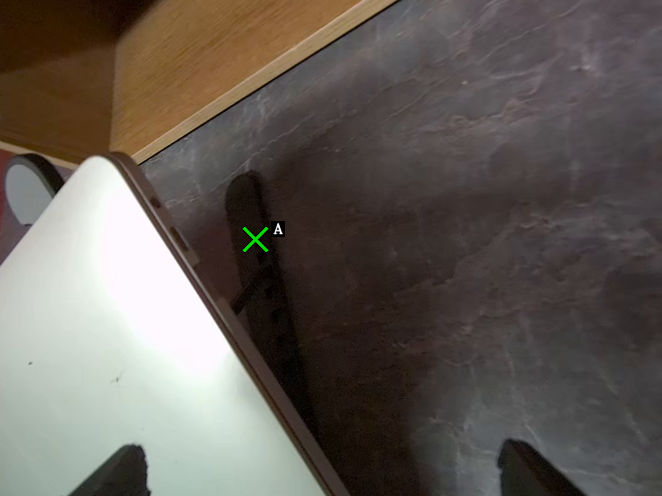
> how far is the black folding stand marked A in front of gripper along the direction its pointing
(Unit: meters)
0.165 m
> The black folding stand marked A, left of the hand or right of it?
left
